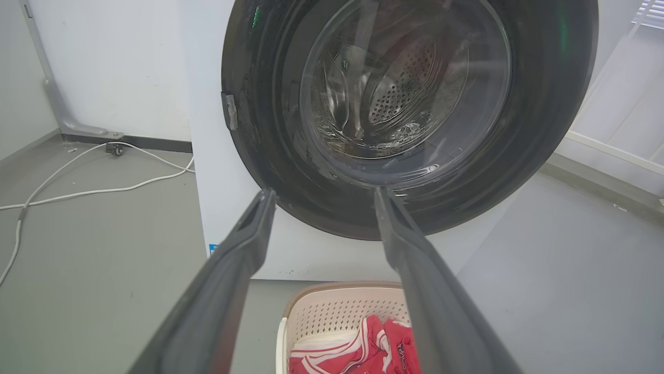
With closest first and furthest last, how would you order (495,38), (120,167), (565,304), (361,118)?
(495,38)
(361,118)
(565,304)
(120,167)

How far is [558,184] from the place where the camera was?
134.6 cm

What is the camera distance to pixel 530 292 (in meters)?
0.732

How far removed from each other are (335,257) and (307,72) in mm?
401

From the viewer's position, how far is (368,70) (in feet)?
1.273

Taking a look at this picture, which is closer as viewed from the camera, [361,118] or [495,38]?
[495,38]

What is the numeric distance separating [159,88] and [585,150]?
2.237 metres

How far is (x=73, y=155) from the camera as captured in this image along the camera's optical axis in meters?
0.929

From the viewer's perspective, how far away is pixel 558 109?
1.166 feet

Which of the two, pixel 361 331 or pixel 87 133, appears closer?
pixel 361 331

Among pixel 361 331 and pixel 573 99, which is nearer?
pixel 573 99

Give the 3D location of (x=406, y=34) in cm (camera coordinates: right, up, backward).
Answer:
(10.8, 20.5, -35.7)

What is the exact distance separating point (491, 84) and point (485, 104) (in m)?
0.030

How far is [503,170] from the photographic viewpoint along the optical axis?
0.417m

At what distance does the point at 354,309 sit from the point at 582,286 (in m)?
0.804

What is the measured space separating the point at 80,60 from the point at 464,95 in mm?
1185

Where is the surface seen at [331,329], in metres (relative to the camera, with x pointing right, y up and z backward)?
(0.002, -0.323, -0.543)

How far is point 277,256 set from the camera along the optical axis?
559 millimetres

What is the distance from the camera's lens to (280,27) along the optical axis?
0.295 m

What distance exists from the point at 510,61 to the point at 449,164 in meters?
0.175

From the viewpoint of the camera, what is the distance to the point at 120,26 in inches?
30.75

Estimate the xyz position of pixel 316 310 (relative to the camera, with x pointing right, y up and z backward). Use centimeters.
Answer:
(-2.8, -26.2, -50.5)

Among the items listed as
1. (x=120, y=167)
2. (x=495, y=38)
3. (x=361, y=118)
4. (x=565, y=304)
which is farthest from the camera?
(x=120, y=167)
